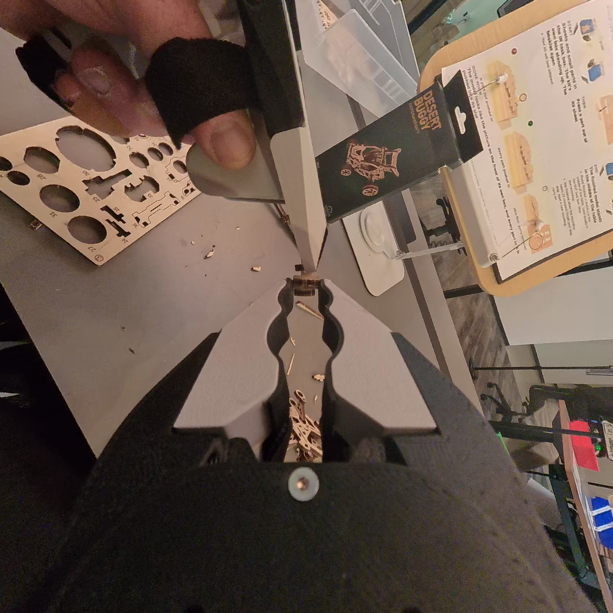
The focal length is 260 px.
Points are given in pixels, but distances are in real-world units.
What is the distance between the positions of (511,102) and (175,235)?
44.3cm

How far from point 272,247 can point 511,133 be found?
0.349m

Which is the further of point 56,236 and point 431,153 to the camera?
point 431,153

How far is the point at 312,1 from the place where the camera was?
1.295 feet

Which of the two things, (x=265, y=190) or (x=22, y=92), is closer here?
(x=265, y=190)

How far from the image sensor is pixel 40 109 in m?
0.186

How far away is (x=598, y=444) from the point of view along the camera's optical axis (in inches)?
78.43

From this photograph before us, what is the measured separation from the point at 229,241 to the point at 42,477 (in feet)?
0.737

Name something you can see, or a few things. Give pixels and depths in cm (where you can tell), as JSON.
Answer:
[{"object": "punched wooden sheet", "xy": [93, 185], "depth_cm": 20.1}, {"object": "clear box", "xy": [358, 59]}, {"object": "pale disc", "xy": [306, 274], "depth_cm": 14.3}, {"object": "black box", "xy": [398, 155], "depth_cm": 32.2}, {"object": "instruction board", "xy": [530, 149], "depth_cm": 34.4}]

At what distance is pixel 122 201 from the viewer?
208 mm

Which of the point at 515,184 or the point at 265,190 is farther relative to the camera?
the point at 515,184

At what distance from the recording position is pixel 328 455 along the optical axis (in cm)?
26.1

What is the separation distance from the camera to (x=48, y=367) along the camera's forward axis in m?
0.165

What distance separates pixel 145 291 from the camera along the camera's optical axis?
0.695 ft

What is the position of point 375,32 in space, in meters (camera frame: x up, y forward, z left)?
(0.636, 0.596, -0.160)

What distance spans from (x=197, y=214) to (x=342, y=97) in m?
0.453

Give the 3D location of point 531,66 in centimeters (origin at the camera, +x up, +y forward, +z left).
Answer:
(30.3, 32.5, -28.4)

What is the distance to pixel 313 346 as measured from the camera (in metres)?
0.333
